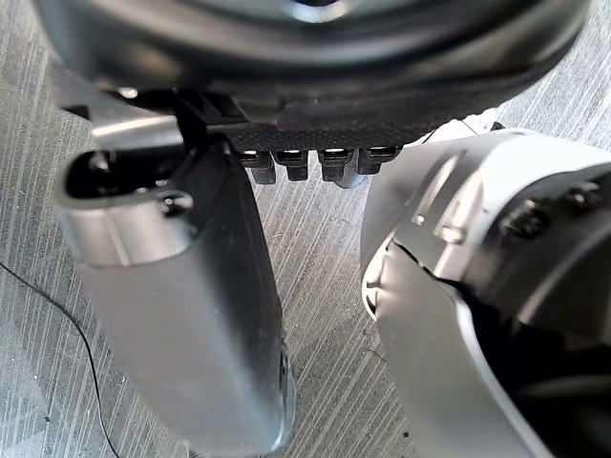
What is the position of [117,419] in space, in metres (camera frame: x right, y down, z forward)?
(-0.524, 0.508, 0.776)

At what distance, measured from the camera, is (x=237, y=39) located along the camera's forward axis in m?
0.04

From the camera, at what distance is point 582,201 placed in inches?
3.64

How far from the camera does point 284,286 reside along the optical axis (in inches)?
25.93

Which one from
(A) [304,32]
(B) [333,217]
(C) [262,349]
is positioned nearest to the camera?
(A) [304,32]

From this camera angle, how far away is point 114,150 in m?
0.05

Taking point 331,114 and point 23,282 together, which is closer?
point 331,114

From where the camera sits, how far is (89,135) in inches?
24.77

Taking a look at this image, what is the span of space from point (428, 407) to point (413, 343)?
2.3 cm

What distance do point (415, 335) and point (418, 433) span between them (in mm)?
36

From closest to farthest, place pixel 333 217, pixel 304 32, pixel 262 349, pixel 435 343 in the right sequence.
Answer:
pixel 304 32 → pixel 262 349 → pixel 435 343 → pixel 333 217

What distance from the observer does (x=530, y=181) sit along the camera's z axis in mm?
123

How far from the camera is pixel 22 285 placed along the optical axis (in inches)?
28.70

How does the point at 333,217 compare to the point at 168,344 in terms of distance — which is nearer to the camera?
the point at 168,344

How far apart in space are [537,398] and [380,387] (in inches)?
27.63

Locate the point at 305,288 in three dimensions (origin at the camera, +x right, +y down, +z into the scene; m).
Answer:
(-0.013, 0.128, 0.654)

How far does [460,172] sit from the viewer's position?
0.14 meters

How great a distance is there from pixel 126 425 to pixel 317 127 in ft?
3.38

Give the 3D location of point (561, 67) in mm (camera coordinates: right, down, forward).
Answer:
(448, -295, 504)

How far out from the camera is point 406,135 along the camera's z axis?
8.0 centimetres

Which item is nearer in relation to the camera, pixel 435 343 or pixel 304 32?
pixel 304 32

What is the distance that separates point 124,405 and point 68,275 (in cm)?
37.6

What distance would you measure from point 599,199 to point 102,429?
111.9cm
